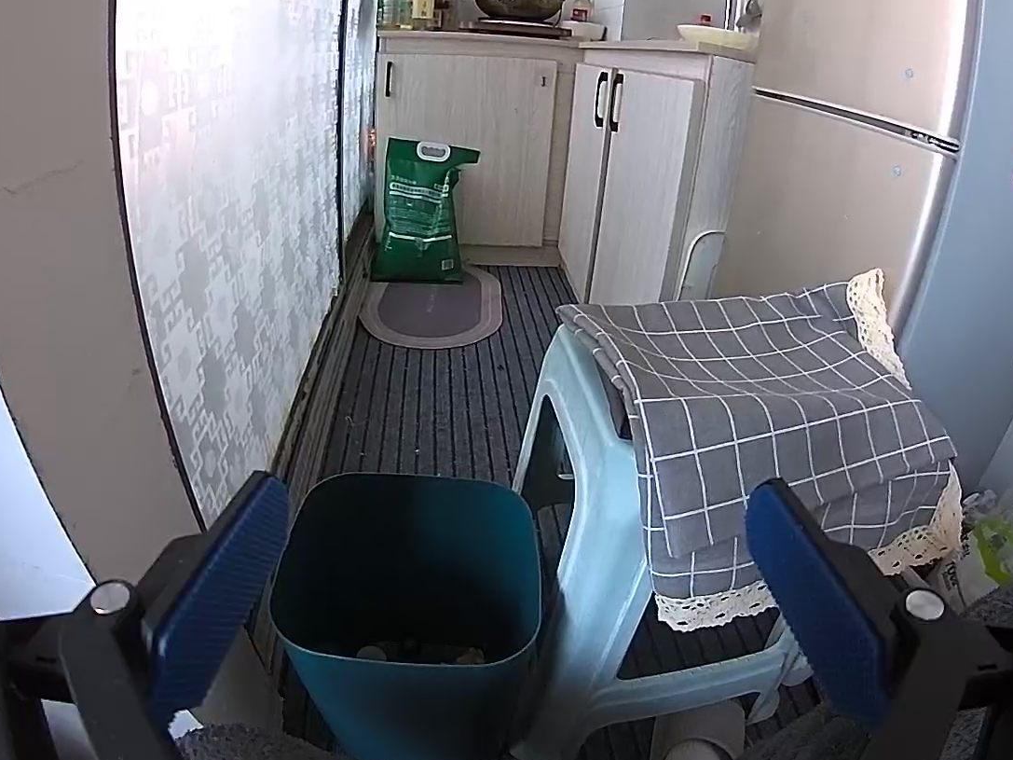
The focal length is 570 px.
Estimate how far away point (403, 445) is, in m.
1.022
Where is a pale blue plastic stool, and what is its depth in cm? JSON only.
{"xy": [598, 606], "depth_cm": 41.8}
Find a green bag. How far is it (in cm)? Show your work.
Location: (422, 172)
Edge pixels: (417, 281), (434, 143)
Size in the image = sqrt((434 - 417)**2 + (281 - 143)**2) = 139 px
Actual size ~ 41.5 cm
Depth = focal length * actual size / size in the image = 570 * 41.5 / 139 = 170.2 cm
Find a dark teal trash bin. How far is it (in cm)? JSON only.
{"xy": [427, 560], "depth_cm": 59.7}
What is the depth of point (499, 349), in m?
1.369
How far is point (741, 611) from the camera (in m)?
0.390
